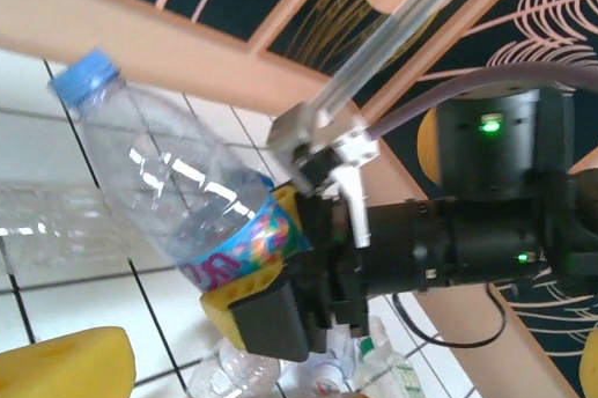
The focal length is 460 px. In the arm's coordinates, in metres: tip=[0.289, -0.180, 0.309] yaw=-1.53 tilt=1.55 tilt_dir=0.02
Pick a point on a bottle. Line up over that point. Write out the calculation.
Bottle: at (169, 175)
Going straight down, the gripper lands: below the image
Error right in the image: about -0.050 m
Error up in the image: about 0.154 m
Image right, in the arm's axes = (cos(yaw), sin(yaw)) = (cos(-1.53), sin(-1.53)) = (0.041, -0.999)
Image up, in the arm's axes = (-sin(yaw), cos(yaw)) = (0.999, 0.041)
Move = error right * image right + error up * image up = -0.050 * (0.041, -0.999) + 0.154 * (0.999, 0.041) = (0.152, 0.056) m
Target = tip + move = (0.289, -0.180) + (0.152, 0.056) = (0.441, -0.124) m
Length of the move = sqrt(0.152^2 + 0.056^2) = 0.162 m
Lined up already (within 0.02 m)? 0.162 >= 0.02, so no
